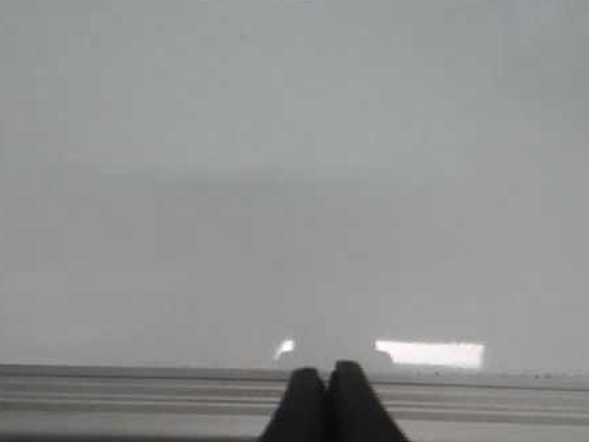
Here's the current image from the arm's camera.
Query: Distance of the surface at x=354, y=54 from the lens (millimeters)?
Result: Close to 184 mm.
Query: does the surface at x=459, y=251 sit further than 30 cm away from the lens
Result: no
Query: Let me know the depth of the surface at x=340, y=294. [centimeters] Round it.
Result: The camera is 18 cm from the surface at x=340, y=294.
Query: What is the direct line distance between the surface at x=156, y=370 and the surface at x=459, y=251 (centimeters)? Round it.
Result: 9 cm or so.
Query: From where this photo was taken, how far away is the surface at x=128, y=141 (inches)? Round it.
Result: About 7 in from the camera.
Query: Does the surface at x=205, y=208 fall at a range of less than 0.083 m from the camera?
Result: no
